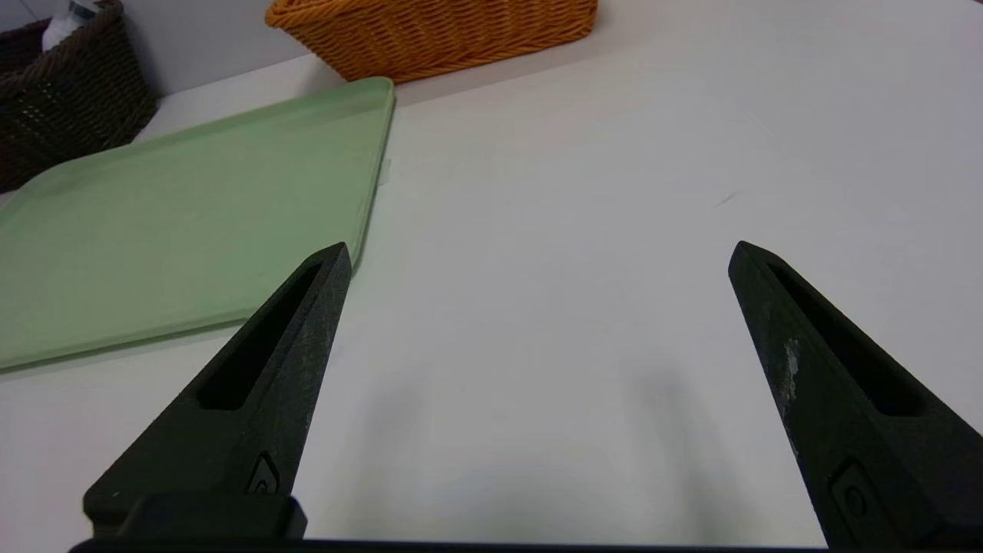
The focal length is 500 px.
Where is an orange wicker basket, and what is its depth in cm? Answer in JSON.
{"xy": [404, 41], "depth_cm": 40.2}
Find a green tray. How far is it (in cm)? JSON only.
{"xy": [158, 233], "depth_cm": 36.1}
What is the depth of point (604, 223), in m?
0.25
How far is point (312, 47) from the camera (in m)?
0.41
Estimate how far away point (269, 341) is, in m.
0.09
